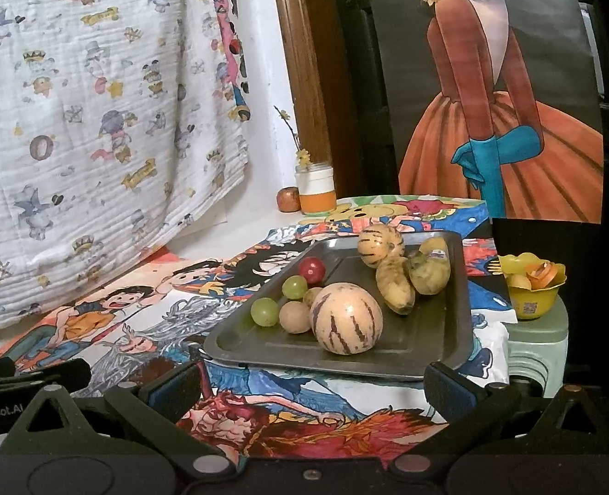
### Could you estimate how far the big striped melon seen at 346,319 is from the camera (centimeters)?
21.5cm

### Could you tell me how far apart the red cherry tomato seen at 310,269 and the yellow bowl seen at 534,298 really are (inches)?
20.4in

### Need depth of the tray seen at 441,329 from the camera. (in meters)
0.236m

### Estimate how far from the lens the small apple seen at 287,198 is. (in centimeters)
76.8cm

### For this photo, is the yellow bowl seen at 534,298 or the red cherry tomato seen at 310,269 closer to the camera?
the red cherry tomato

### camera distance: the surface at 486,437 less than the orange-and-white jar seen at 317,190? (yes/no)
yes

